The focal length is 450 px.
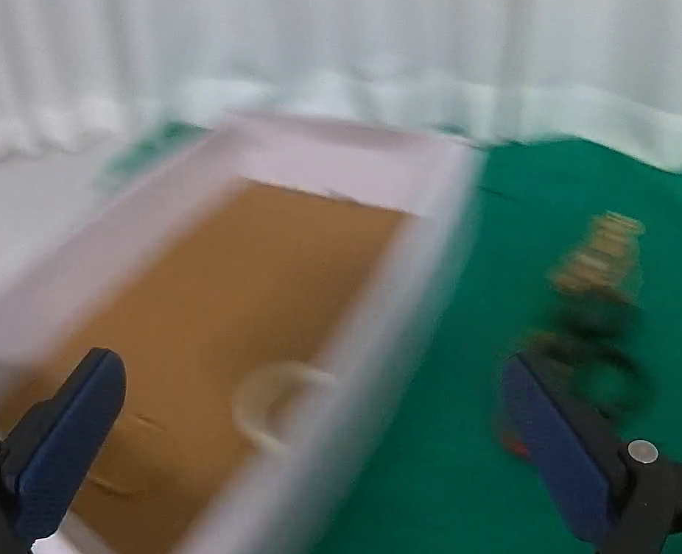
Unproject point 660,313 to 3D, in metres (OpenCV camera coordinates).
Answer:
(0.317, 0.046, 0.371)

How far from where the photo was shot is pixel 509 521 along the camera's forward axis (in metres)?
0.26

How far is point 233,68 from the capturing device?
665mm

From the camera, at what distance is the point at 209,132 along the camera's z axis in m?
0.51

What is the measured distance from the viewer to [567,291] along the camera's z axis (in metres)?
0.41

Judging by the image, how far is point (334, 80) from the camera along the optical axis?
0.66 m

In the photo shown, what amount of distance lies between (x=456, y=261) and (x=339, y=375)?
25.2cm

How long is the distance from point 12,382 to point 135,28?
1.829 ft

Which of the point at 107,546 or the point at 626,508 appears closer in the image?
the point at 626,508

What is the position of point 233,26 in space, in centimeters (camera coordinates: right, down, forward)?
(-16.4, -38.7, 61.6)

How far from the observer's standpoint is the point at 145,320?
0.41 meters

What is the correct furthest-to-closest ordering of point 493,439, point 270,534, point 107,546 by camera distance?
point 493,439 > point 107,546 > point 270,534

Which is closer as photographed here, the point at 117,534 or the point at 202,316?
the point at 117,534

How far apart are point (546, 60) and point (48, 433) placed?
0.69 metres

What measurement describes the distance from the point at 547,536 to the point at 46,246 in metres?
0.46

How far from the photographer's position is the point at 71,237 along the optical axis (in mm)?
370

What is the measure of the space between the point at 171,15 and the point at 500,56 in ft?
1.69

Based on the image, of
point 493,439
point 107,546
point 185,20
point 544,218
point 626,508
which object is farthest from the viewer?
point 185,20

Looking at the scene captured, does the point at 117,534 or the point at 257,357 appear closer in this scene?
the point at 117,534

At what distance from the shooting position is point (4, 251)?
1.793 feet

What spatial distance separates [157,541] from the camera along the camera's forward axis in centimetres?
25.3

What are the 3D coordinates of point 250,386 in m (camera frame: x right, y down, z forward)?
(-0.071, 0.089, 0.353)

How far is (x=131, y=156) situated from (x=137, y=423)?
0.55 m
